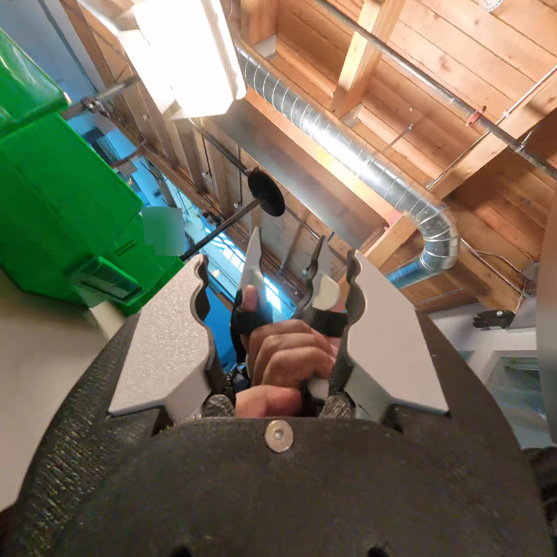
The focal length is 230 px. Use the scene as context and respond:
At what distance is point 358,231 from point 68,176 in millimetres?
2474

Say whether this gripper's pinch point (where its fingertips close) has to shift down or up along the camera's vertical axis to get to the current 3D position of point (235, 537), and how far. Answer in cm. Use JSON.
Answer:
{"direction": "down", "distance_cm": 5.8}

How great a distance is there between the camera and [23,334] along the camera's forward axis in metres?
0.13

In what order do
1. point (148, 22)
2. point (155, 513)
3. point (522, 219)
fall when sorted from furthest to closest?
point (522, 219), point (148, 22), point (155, 513)

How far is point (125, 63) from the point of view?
450.5cm

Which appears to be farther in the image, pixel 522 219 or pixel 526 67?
pixel 522 219

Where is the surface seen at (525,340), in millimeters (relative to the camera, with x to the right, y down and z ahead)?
(1936, 484, 1834)

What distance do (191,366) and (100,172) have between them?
0.659ft

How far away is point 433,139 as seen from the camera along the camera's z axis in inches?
85.41

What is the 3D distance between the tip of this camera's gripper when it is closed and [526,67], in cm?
253.0

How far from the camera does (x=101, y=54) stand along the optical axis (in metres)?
4.77

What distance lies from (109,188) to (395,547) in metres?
0.24

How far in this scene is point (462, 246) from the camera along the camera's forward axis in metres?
2.22

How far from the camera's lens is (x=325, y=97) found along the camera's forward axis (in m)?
2.58

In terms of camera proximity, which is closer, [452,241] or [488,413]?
[488,413]

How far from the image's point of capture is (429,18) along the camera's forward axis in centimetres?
169.7

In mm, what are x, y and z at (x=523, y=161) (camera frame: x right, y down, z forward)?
(1926, -918, 1837)

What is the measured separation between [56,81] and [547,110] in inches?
304.11

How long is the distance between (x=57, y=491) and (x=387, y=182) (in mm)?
2232

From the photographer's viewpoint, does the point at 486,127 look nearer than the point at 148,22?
No

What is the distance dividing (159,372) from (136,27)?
0.97 meters

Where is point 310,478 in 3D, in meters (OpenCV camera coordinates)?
(0.006, 0.038, 0.044)

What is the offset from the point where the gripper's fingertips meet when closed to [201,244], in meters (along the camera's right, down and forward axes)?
(-0.558, -0.232, 1.533)

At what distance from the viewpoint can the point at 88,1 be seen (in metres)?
3.04

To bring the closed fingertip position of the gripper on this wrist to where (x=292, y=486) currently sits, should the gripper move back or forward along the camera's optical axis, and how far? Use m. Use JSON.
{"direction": "back", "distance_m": 0.109}

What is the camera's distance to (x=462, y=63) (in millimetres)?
1734

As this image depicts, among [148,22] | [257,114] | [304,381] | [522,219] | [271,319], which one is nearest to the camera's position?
[304,381]
